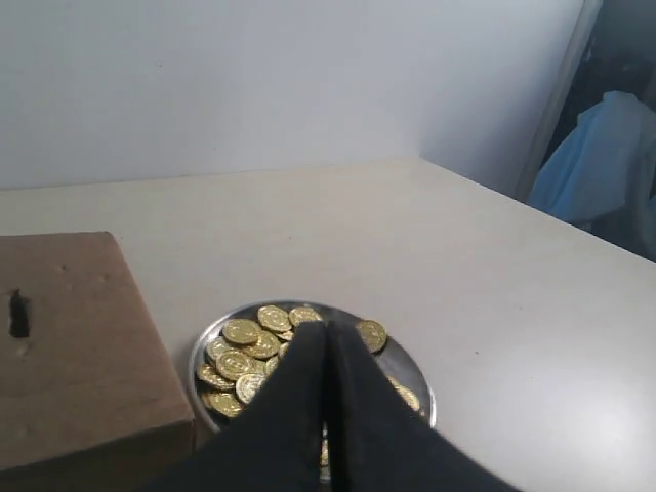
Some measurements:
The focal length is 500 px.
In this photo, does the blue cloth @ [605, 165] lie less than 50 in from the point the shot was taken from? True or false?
False
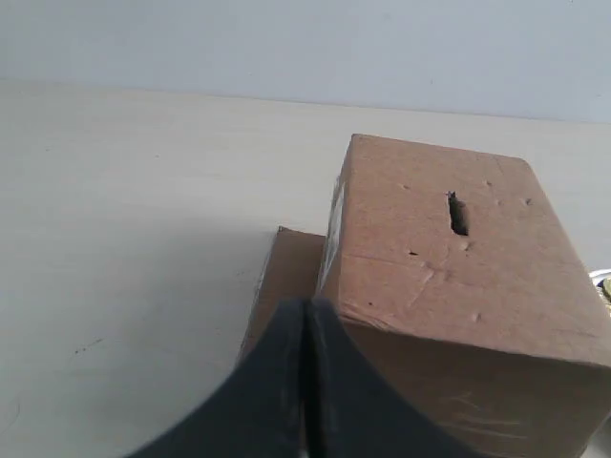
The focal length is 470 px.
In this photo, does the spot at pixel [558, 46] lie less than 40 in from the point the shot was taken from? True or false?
True
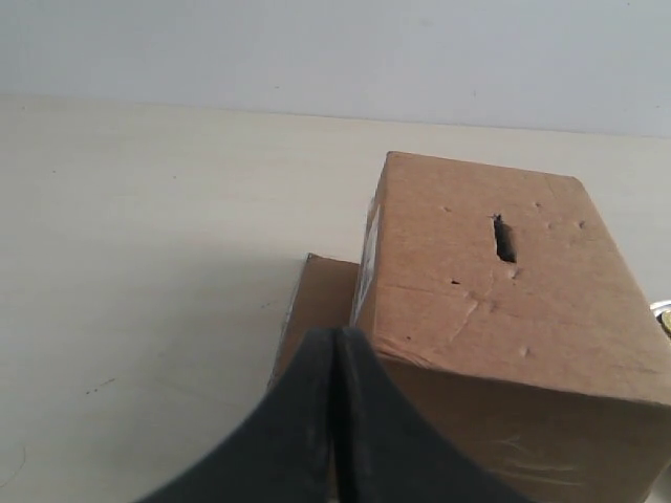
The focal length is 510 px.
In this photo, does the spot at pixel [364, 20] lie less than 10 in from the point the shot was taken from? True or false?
False
